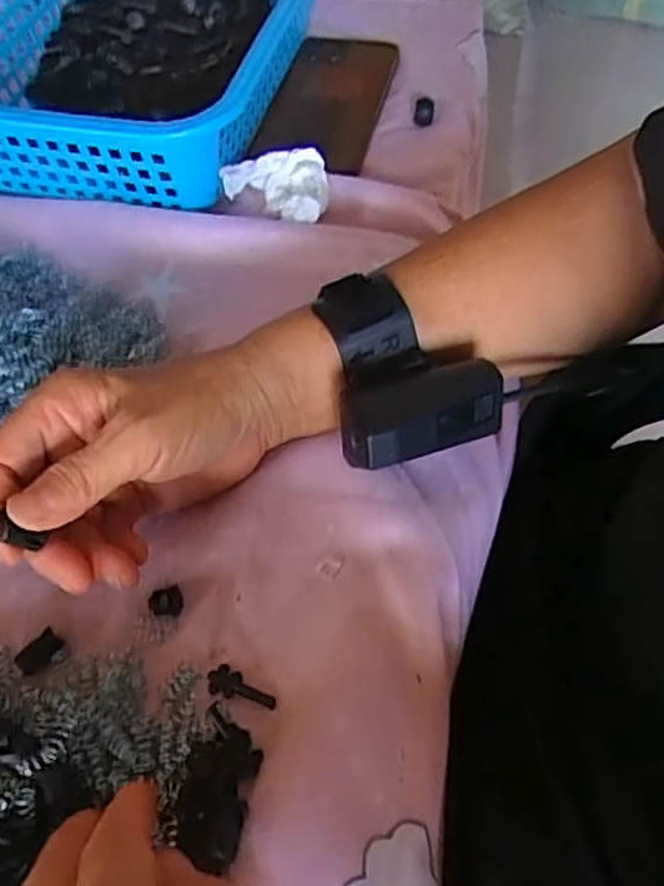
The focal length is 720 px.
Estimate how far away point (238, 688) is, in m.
0.288
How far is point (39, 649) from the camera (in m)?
0.298
